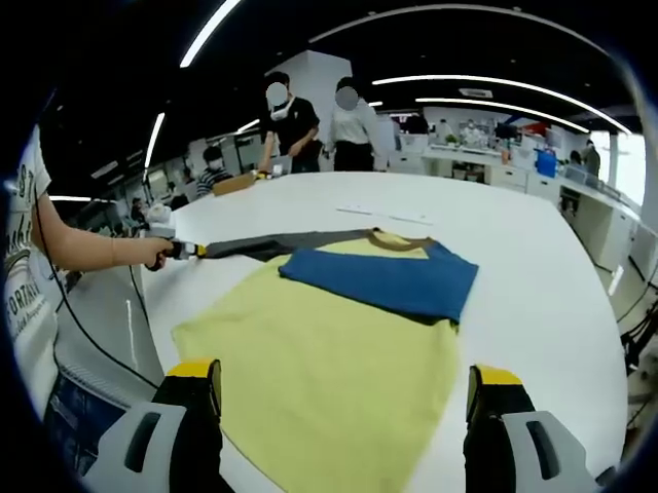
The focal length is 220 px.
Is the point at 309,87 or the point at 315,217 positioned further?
the point at 309,87

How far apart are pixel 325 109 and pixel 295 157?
5.176 ft

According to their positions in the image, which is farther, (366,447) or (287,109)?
(287,109)

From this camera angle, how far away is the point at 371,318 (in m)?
0.261

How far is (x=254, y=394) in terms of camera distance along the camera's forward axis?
18.5 cm

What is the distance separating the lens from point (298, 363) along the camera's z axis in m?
0.218

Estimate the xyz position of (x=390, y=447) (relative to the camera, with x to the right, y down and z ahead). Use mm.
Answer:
(41, 151, 130)

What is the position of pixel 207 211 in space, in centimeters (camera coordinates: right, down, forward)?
(-72.4, -29.0, 100.0)

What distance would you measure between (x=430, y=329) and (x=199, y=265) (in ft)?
1.649

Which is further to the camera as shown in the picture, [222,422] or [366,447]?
[222,422]

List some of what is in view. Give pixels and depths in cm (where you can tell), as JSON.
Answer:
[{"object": "white table", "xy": [535, 288]}, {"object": "yellow shirt", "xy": [329, 380], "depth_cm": 19.6}]

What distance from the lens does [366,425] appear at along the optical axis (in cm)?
15.1

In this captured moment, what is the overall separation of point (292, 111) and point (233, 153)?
14.207 feet

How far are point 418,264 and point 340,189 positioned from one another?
0.625m

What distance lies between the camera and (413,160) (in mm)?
2097

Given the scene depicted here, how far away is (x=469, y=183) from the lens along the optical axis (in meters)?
0.815

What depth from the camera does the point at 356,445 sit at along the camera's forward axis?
136mm

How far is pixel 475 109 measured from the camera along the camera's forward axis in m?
3.953
